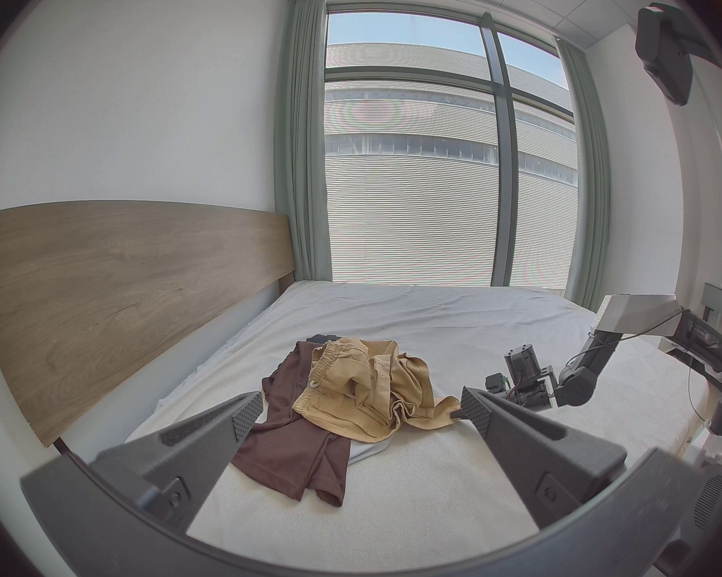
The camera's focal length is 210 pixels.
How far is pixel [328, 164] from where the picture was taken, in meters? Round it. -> Somewhere near 1.4 meters.
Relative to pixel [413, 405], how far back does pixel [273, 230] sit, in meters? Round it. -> The gap is 0.8 meters.
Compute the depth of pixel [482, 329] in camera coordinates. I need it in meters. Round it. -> 0.8 meters or so.
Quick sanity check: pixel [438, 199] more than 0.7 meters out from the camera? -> yes
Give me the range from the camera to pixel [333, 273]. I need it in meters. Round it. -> Around 1.6 meters.
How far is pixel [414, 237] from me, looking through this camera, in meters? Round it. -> I'd say 1.5 meters.
